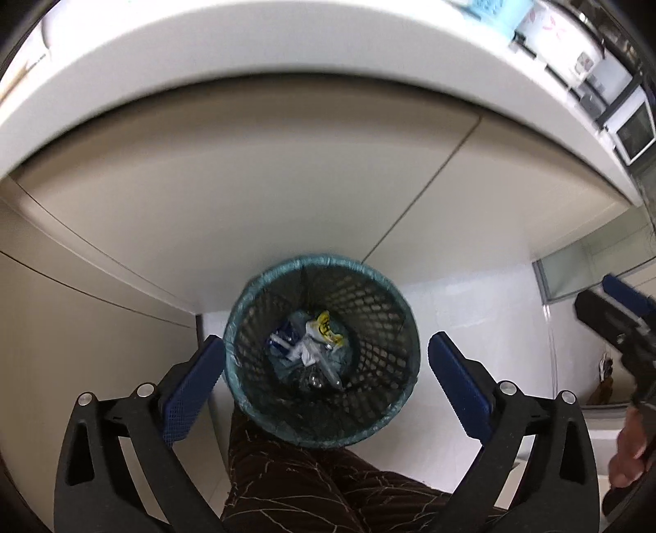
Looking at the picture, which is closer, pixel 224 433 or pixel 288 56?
pixel 288 56

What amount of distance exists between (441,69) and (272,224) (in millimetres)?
223

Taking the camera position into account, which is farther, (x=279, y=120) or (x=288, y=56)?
(x=279, y=120)

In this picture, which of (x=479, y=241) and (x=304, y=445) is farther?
(x=479, y=241)

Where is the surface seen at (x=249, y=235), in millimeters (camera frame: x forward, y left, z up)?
(285, 90, 40)

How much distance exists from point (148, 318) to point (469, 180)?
1.859 ft

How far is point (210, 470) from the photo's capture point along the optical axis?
483 mm

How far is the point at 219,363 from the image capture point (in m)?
0.098

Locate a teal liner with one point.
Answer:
(245, 328)

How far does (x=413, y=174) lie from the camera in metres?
0.218

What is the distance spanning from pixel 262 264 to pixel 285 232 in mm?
106

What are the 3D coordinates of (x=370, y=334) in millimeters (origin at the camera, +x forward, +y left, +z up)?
(466, -86, -124)

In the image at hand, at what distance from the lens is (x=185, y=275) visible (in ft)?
1.200

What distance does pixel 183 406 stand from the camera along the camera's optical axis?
0.067 metres

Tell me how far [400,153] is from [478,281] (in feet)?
3.363

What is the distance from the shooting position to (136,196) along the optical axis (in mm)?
164

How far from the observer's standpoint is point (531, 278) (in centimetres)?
107.5

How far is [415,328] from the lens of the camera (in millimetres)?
354
